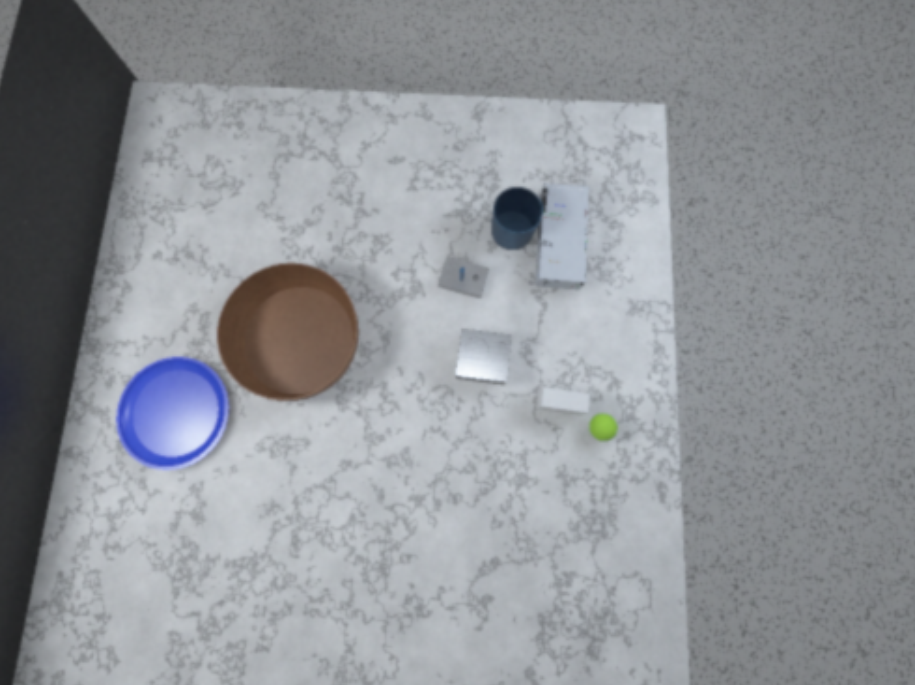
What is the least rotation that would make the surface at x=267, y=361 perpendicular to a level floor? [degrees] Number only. 90
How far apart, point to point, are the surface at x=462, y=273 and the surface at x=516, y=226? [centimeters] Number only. 14
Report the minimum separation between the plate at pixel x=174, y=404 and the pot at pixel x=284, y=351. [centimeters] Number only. 3
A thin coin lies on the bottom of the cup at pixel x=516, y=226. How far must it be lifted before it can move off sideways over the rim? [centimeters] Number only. 8
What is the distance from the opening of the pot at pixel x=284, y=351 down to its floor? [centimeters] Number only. 8
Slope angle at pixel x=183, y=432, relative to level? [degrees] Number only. 0
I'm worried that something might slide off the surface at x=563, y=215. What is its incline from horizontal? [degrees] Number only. 0
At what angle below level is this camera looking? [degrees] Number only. 80
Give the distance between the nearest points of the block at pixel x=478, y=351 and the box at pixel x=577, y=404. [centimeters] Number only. 5
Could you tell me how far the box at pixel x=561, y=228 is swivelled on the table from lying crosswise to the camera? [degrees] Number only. 85
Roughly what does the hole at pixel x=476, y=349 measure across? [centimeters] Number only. 3
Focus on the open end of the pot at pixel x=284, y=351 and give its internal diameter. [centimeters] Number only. 19
